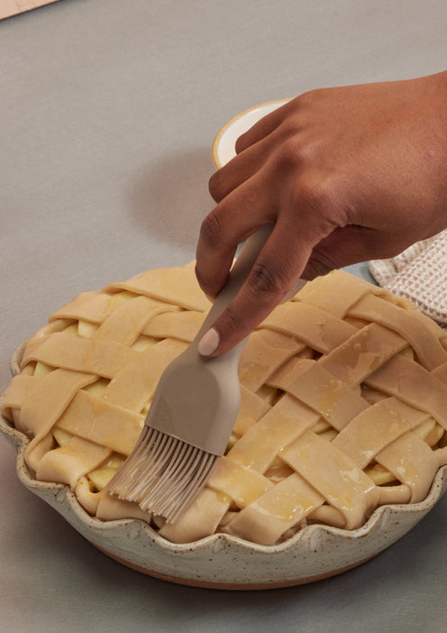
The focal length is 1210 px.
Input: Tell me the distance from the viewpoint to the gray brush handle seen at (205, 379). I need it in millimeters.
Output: 534
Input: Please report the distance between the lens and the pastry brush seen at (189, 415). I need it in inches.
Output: 21.0
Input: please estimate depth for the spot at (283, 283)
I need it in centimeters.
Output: 51.2
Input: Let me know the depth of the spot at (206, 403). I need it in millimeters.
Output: 533
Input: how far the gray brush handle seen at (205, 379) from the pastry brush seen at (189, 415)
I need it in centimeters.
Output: 1.8
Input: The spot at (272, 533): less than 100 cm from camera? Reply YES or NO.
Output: YES
